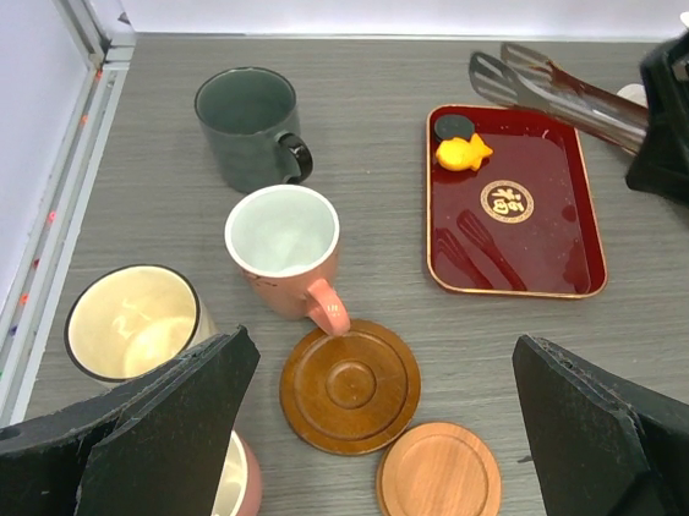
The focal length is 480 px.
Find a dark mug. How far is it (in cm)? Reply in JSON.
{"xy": [246, 105], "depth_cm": 46.8}
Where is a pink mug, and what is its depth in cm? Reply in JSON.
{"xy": [284, 225], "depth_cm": 38.8}
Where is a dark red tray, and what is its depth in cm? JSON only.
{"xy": [547, 252], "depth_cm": 46.8}
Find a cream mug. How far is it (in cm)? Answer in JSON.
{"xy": [140, 316], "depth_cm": 36.6}
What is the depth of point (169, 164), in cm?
49.8
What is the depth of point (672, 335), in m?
0.434
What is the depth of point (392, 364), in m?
0.384
